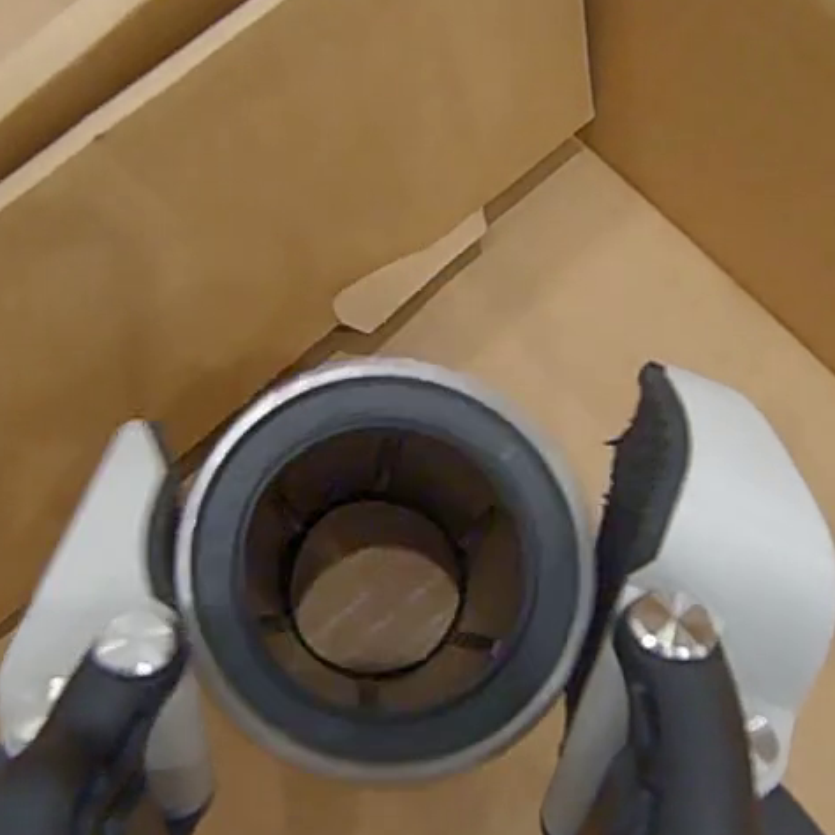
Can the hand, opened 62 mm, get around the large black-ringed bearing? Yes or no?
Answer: yes
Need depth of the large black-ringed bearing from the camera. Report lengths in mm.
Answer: 101 mm
